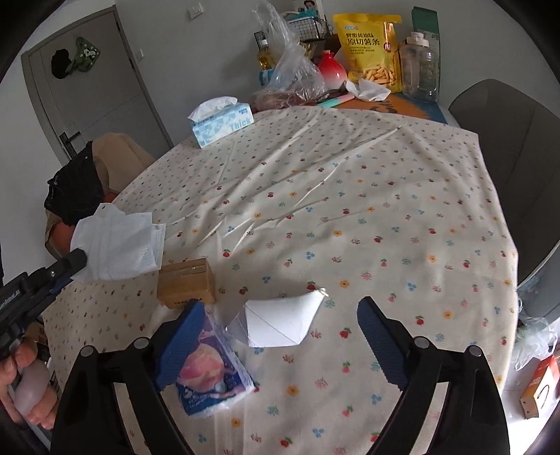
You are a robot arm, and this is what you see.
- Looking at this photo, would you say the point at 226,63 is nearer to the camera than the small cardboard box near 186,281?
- no
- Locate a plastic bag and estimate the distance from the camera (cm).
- 290,74, 46.4cm
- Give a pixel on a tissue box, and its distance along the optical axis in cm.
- 222,120, 40.6cm
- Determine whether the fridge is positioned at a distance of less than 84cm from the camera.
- There isn't a fridge in this view.
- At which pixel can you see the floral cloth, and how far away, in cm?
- 350,195, 22.1cm
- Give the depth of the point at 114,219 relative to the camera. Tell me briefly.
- Maybe 16.2cm.
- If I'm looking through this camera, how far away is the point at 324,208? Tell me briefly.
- I'd estimate 21.7cm.
